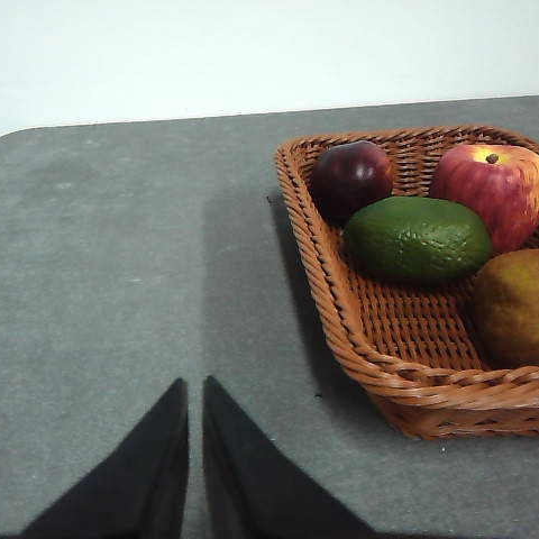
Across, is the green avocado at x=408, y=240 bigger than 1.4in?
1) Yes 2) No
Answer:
1) Yes
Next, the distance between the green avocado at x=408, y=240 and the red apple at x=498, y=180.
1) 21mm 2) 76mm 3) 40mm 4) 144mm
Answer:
2) 76mm
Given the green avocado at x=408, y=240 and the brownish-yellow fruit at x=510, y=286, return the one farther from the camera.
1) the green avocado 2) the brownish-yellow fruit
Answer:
1) the green avocado
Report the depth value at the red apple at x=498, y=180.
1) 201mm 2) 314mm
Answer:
2) 314mm
